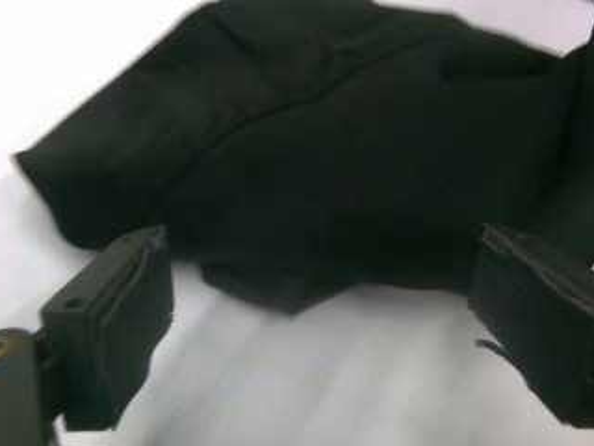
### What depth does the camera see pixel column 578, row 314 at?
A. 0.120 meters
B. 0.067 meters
B

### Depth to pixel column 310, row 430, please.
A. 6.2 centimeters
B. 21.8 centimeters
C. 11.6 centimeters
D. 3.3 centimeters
C

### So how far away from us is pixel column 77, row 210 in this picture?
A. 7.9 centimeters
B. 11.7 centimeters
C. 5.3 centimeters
B

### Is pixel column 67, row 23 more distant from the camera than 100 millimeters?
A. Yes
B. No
A

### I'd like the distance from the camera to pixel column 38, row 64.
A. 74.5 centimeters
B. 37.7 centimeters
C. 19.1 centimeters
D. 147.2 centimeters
C

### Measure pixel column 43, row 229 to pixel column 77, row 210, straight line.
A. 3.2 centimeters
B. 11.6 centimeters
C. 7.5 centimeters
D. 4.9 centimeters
A

